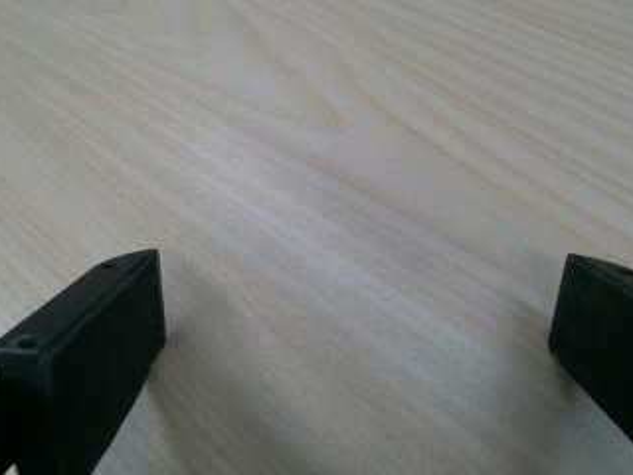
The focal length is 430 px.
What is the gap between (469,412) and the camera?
93 millimetres

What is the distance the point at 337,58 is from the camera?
143 mm

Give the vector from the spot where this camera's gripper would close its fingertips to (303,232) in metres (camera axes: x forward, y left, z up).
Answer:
(0.000, 0.011, 0.008)

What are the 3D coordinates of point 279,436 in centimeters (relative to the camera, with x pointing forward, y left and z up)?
(9.0, 0.8, -4.2)

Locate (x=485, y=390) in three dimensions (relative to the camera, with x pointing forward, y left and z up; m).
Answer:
(0.095, -0.037, -0.034)

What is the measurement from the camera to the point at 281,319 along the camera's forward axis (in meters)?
0.102

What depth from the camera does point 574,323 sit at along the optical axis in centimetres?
8.0

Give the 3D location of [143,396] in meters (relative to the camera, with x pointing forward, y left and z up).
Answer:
(0.094, 0.038, -0.035)

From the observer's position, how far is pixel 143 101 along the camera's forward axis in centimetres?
13.4

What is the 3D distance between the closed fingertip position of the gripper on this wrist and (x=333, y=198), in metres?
0.018

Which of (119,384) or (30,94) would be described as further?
(30,94)

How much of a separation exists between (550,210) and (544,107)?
0.038 metres

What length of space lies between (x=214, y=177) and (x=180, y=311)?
3.9 centimetres

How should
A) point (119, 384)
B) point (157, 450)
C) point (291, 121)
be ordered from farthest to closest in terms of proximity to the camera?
point (291, 121) > point (157, 450) > point (119, 384)

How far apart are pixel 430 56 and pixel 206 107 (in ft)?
0.249

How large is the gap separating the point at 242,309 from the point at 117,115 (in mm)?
75

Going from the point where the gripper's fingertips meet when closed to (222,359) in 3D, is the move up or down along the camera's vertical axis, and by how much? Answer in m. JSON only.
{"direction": "down", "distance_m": 0.021}

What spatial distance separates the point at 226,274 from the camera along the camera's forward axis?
10.7cm

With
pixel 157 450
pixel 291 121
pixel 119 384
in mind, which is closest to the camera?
pixel 119 384

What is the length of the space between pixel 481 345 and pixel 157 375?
2.92 inches

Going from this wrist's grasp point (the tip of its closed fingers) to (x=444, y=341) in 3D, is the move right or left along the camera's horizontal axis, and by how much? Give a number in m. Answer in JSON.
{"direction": "right", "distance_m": 0.021}

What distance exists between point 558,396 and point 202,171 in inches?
4.12

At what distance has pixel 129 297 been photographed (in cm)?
7.0

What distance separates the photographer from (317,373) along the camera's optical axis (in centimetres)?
9.6

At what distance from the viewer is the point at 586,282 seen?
0.077 metres

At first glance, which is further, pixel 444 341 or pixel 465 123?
pixel 465 123

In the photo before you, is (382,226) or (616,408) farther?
(382,226)
